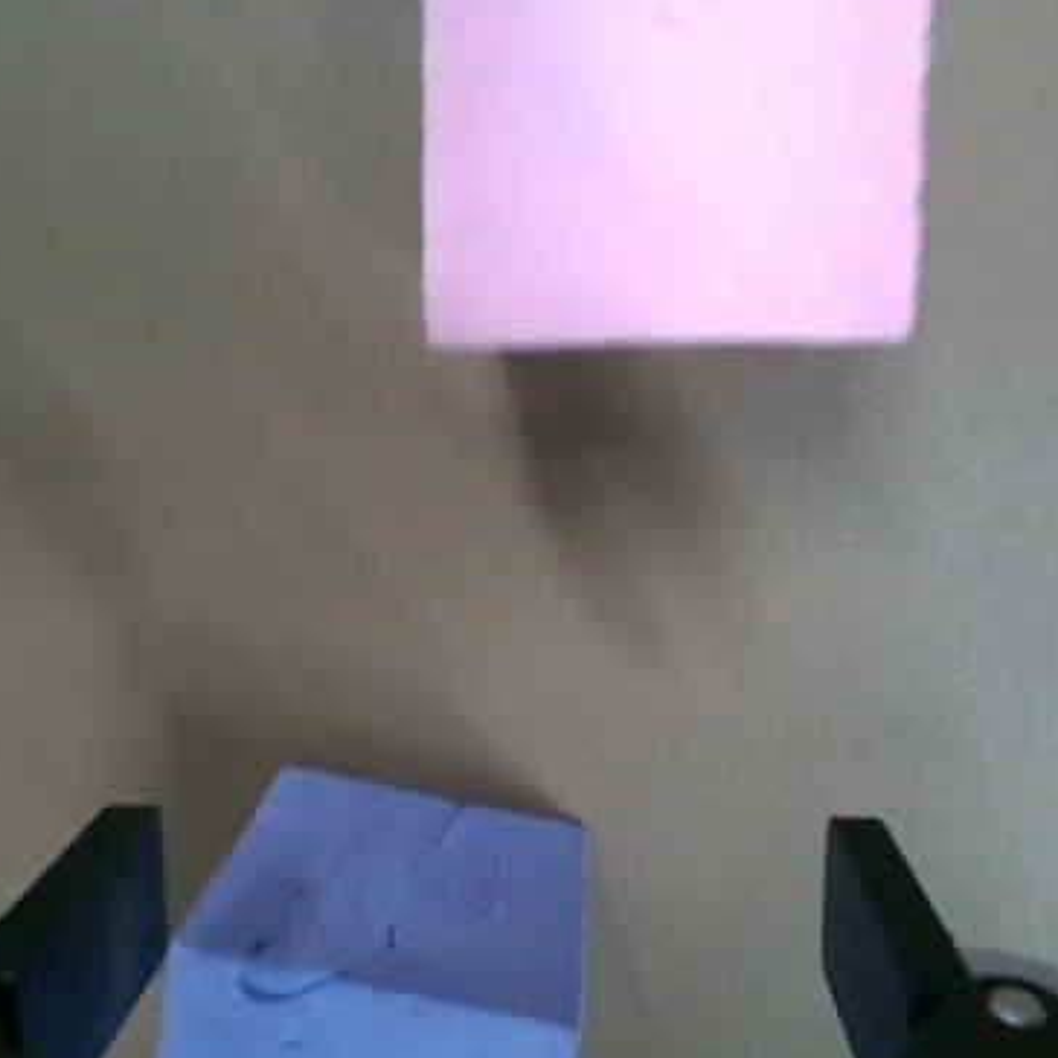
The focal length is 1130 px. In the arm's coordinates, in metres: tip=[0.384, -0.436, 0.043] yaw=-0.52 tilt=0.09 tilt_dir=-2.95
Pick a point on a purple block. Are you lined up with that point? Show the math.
Purple block: pixel (379, 951)
Spot straight below the gripper: (531, 732)
Gap right in the picture ≈ -0.020 m
Gap up in the picture ≈ -0.017 m
Picture right, in the arm's axes = (cos(yaw), sin(yaw)) = (cos(-0.52), sin(-0.52)) = (0.868, -0.497)
Picture up, in the arm's axes = (-sin(yaw), cos(yaw)) = (0.497, 0.868)
Move = gap right · picture right + gap up · picture up = -0.020 · (0.868, -0.497) + (-0.017) · (0.497, 0.868) = (-0.026, -0.005) m
Goal = tip + move = (0.384, -0.436) + (-0.026, -0.005) = (0.358, -0.441) m
Distance to move = √((-0.026)² + (-0.005)²) = 0.026 m
Lined up (within 0.02 m)? 0.026 ≥ 0.02, so no
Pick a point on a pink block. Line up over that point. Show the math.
Pink block: pixel (678, 42)
Spot straight below the gripper: (531, 732)
Gap right in the picture ≈ 0.027 m
Gap up in the picture ≈ 0.114 m
Picture right, in the arm's axes = (cos(yaw), sin(yaw)) = (cos(-0.52), sin(-0.52)) = (0.868, -0.497)
Picture up, in the arm's axes = (-sin(yaw), cos(yaw)) = (0.497, 0.868)
Move = gap right · picture right + gap up · picture up = 0.027 · (0.868, -0.497) + 0.114 · (0.497, 0.868) = (0.080, 0.086) m
Goal = tip + move = (0.384, -0.436) + (0.080, 0.086) = (0.464, -0.350) m
Distance to move = √(0.080² + 0.086²) = 0.117 m
Lined up to begin with (within 0.02 m)? 0.117 ≥ 0.02, so no
